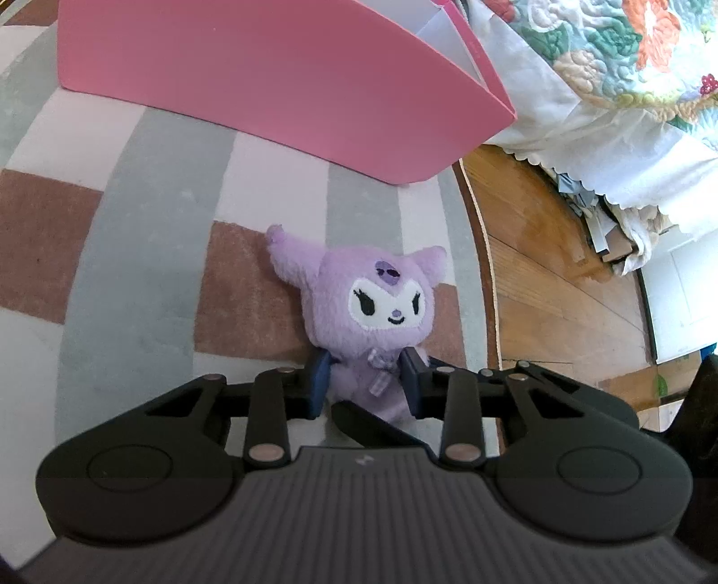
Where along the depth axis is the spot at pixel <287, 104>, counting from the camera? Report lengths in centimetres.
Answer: 17.5 centimetres.
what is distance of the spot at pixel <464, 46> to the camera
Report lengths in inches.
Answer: 9.3 inches.
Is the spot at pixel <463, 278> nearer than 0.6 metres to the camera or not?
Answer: Yes.
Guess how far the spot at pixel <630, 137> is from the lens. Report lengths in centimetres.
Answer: 42.1 centimetres.
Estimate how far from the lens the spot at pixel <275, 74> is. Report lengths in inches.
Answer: 6.0 inches.
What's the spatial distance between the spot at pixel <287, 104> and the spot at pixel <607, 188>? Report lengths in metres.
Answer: 0.592 metres.
